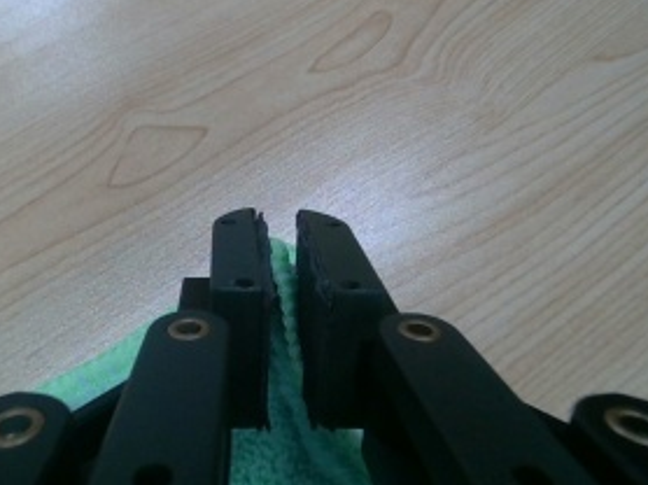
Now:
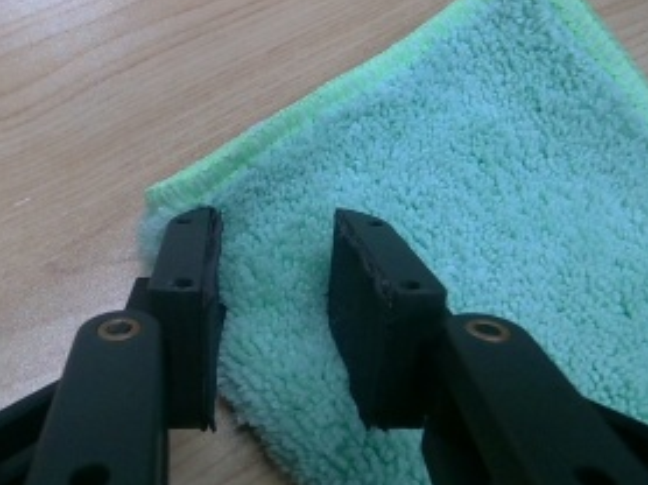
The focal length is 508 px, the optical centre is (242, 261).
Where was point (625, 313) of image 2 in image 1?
out of view
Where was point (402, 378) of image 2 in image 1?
on the gripper
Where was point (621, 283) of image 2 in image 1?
out of view
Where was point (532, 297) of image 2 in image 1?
out of view
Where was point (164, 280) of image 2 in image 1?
on the gripper
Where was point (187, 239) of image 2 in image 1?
on the gripper
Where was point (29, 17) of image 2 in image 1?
out of view
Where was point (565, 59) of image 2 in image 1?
hidden
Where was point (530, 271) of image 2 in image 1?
out of view
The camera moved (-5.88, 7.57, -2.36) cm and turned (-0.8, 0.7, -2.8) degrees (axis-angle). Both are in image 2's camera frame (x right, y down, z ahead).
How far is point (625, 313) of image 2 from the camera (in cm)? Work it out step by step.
In image 1: out of view, so can't triangulate
Estimated depth ≈ 10.5 cm
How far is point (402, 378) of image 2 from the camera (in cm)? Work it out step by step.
In image 1: it moves with the camera, so can't triangulate
Estimated depth ≈ 7.8 cm
